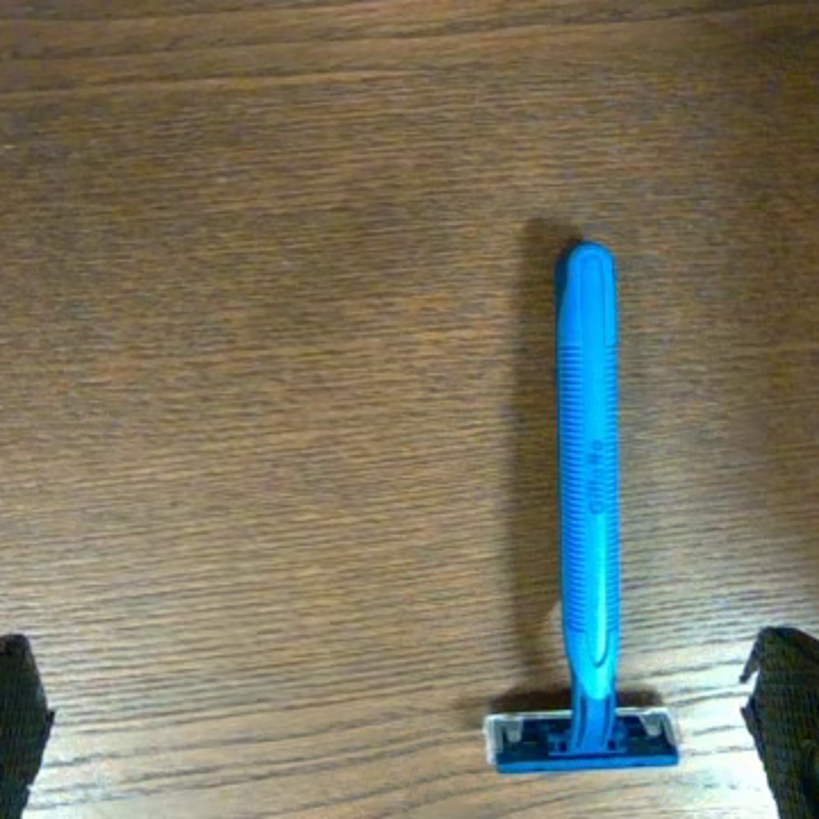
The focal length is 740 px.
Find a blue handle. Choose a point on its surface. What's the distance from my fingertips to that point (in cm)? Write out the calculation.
Where the fingertips would meet: at (397, 671), depth ≈ 9.5 cm
Blue handle: at (588, 269), depth ≈ 14.3 cm
Ahead = object depth − fingertip depth = 14.3 − 9.5 = 4.8 cm
Right of the fingertips ≈ 3.6 cm
Down from the fingertips ≈ -6.1 cm
Straight-line distance = √(ahead² + right² + down²) = √(4.8² + 3.6² + (-6.1)²) = 8.6 cm
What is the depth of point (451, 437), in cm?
16.0
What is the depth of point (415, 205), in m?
0.151
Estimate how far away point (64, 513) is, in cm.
16.3
